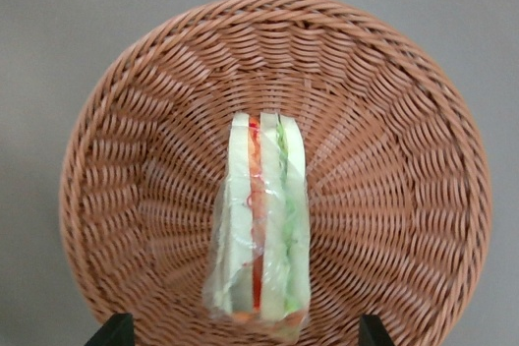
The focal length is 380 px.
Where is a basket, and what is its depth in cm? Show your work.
Pixel: (403, 153)
Opposite edges: (96, 319), (453, 87)
Span in pixels = √((453 − 96)² + (319 − 87)²) = 426 px
Real span ≈ 29.3 cm
Distance = focal length × real span ÷ span in pixels = 380 × 29.3 ÷ 426 = 26.1 cm
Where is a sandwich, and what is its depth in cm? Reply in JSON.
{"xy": [260, 233], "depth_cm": 20.5}
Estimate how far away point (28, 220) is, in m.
0.329
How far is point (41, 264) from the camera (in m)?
0.335
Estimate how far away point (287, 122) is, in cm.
27.2
